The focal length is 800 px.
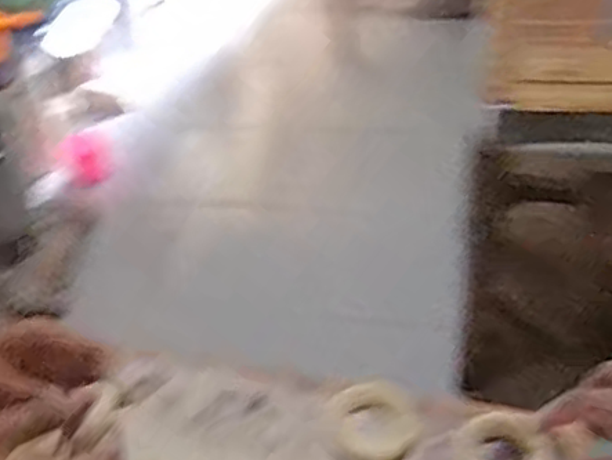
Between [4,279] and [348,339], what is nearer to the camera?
[4,279]

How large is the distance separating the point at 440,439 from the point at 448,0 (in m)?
2.384

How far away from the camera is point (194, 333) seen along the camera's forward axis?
243.4 centimetres

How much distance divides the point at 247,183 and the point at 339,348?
588 millimetres

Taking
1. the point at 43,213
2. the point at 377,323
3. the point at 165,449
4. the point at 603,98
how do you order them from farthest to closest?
1. the point at 377,323
2. the point at 43,213
3. the point at 603,98
4. the point at 165,449

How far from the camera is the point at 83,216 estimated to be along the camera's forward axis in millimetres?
2195

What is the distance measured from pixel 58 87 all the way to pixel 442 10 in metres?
1.324

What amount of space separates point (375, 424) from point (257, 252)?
187.7 cm

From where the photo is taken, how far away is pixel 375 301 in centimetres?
234.0

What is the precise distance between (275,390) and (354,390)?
0.205 feet

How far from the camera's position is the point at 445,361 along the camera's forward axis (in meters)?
2.324

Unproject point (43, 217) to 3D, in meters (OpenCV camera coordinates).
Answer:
(-0.706, -0.033, 2.124)

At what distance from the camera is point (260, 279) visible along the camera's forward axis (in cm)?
247.7

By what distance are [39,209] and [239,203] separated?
628 millimetres

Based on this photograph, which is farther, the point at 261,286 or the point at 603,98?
the point at 261,286

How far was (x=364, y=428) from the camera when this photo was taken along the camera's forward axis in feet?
2.002

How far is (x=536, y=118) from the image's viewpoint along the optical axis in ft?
4.379

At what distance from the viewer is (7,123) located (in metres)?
2.009

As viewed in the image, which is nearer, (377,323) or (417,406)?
(417,406)

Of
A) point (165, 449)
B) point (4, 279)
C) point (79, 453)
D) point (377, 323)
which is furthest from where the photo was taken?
point (377, 323)

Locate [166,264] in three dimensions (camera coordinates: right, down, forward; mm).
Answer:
(-416, 103, 2370)

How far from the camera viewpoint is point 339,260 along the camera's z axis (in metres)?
2.371

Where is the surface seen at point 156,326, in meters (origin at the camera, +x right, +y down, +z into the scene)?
(-0.445, 0.289, 2.371)
